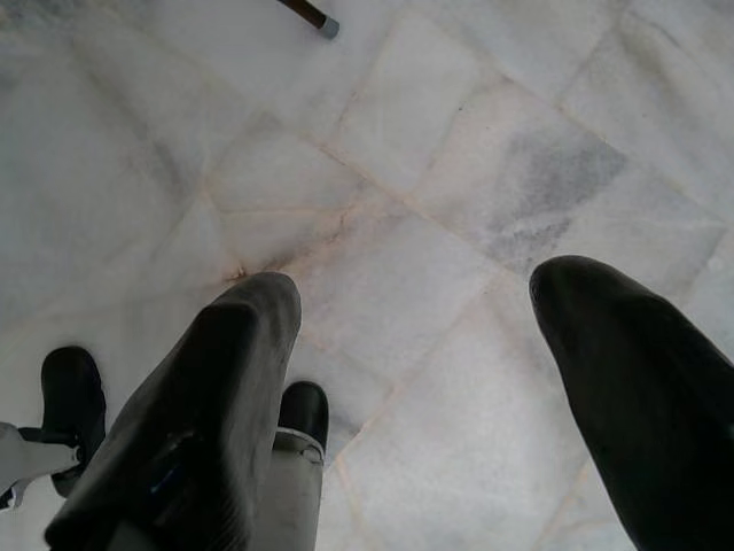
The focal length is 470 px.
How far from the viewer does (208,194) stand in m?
0.643

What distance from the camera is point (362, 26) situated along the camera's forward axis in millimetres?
668

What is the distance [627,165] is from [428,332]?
38.2 centimetres

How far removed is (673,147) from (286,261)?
0.589 m

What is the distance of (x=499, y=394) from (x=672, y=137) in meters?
0.457

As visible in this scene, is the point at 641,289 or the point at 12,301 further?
the point at 12,301

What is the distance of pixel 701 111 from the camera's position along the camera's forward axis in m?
0.683

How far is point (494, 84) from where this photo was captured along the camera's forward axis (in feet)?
2.201

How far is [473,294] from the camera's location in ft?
2.101

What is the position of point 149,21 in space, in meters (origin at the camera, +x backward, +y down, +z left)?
(-0.663, -0.366, 0.312)

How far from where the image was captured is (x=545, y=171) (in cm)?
66.3

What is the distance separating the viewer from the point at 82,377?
0.598 m

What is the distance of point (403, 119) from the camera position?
66.0 centimetres

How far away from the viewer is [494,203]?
25.74 inches

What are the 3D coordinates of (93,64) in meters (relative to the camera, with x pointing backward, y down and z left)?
(-0.656, -0.299, 0.389)

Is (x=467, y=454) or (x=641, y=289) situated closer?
(x=641, y=289)

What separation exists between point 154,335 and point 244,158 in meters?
0.271

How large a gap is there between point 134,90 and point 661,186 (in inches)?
30.31

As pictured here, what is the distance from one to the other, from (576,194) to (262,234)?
45.0 centimetres

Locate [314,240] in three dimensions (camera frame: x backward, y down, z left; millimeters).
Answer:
(-642, -47, 71)
